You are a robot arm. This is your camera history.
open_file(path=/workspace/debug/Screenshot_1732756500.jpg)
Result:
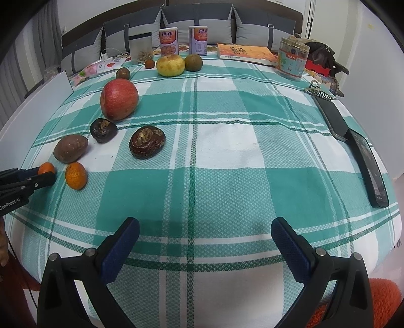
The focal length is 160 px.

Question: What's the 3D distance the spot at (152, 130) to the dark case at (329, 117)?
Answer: The distance from the spot at (152, 130) to the dark case at (329, 117) is 33.5 centimetres.

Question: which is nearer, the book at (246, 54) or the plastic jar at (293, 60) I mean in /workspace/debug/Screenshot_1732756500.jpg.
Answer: Between the book at (246, 54) and the plastic jar at (293, 60), the lens is nearest to the plastic jar.

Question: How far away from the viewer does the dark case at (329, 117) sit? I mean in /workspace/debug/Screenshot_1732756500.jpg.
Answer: From the lens, the dark case at (329, 117) is about 23.1 centimetres away.

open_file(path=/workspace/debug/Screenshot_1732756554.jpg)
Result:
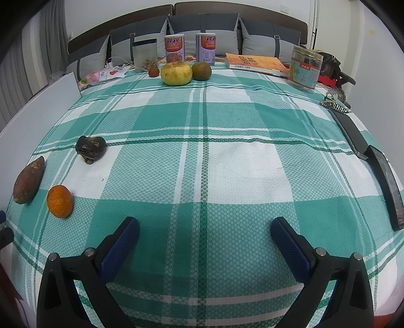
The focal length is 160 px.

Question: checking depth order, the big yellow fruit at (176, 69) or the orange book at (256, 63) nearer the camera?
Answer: Between the big yellow fruit at (176, 69) and the orange book at (256, 63), the one closer to the camera is the big yellow fruit.

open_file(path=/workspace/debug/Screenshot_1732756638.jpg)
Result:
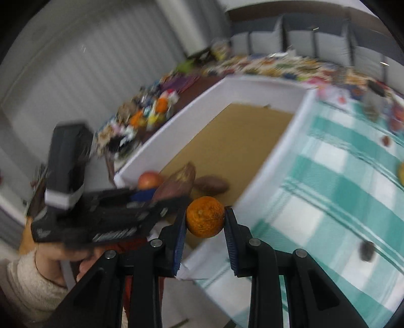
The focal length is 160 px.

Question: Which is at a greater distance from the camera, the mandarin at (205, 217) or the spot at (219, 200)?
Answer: Of the mandarin at (205, 217) and the spot at (219, 200), the more remote from the camera is the spot at (219, 200).

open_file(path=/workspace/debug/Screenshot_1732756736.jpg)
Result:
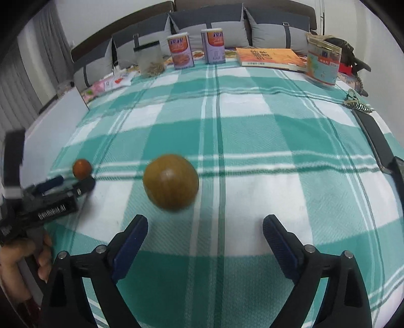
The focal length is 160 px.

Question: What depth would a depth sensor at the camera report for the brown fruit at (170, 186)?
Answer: The range from the camera to the brown fruit at (170, 186) is 11.1 centimetres.

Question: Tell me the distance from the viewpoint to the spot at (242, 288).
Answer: From the viewpoint of this photo, the spot at (242, 288) is 9.1 centimetres away.

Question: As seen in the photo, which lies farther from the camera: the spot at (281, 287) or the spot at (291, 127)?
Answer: Of the spot at (281, 287) and the spot at (291, 127), the more remote from the camera is the spot at (291, 127).

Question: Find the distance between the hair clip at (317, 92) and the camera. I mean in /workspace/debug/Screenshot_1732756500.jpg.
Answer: The camera sees the hair clip at (317, 92) at a depth of 28.7 centimetres.

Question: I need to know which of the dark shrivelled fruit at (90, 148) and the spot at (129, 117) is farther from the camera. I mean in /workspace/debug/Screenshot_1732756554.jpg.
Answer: Of the dark shrivelled fruit at (90, 148) and the spot at (129, 117), the one with the larger depth is the spot at (129, 117).

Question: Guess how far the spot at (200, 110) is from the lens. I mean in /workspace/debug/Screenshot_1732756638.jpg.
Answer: Looking through the camera, the spot at (200, 110) is about 45.5 centimetres away.

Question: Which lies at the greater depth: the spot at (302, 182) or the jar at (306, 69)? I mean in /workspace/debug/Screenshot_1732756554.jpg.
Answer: Measured from the camera, the farther of the spot at (302, 182) and the jar at (306, 69) is the jar at (306, 69).

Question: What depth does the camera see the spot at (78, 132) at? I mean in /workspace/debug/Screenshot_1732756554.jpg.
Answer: The spot at (78, 132) has a depth from the camera of 19.5 centimetres.

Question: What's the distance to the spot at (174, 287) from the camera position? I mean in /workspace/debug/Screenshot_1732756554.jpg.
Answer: Relative to the camera, the spot at (174, 287) sits at a depth of 8.0 centimetres.

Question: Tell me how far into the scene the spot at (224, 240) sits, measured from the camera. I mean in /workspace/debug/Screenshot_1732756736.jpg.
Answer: The spot at (224, 240) sits 11.6 centimetres from the camera.

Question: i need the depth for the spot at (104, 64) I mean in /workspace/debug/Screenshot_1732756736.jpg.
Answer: In camera coordinates, the spot at (104, 64) has a depth of 93.9 centimetres.

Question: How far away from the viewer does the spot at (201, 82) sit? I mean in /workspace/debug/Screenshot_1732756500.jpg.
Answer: Measured from the camera, the spot at (201, 82) is 28.3 centimetres away.

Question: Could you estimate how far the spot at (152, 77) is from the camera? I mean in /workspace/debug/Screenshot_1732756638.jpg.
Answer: The distance between the lens and the spot at (152, 77) is 241.3 centimetres.

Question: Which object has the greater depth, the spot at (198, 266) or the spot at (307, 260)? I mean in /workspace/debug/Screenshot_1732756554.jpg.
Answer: Of the pair the spot at (198, 266) and the spot at (307, 260), the one farther out is the spot at (198, 266).

